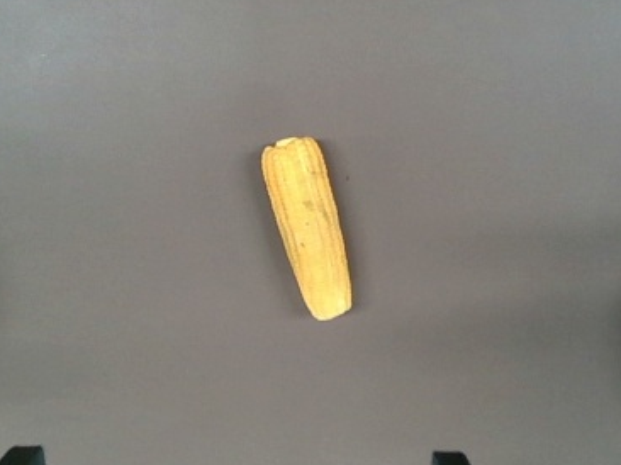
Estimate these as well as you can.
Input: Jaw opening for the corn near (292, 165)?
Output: Approximately 5 cm
